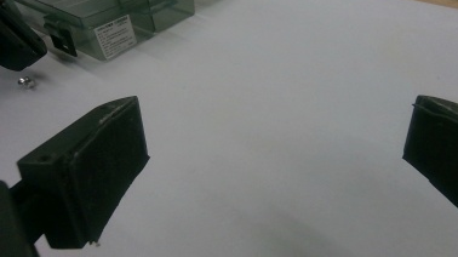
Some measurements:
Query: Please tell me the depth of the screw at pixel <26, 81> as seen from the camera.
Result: 21.3 centimeters
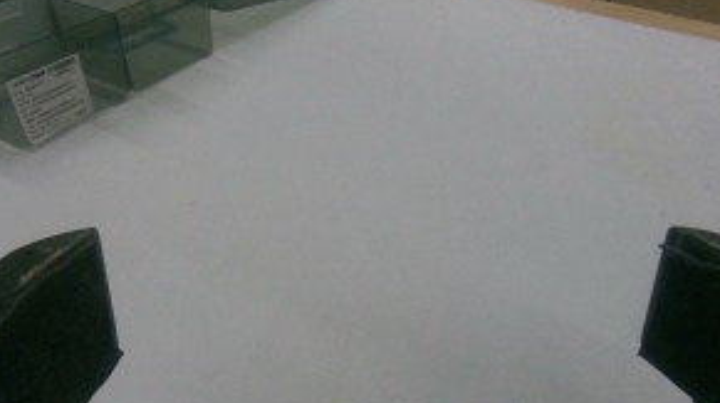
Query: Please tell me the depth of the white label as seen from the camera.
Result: 22.8 centimeters
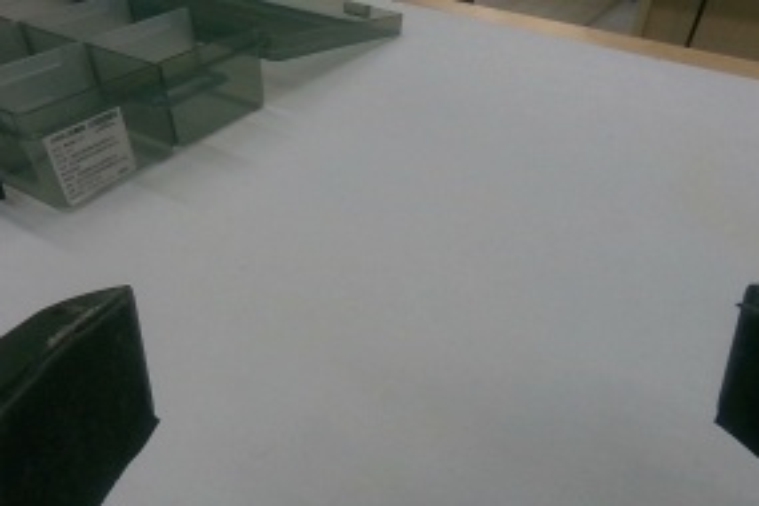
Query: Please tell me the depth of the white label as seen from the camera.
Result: 22.8 centimeters
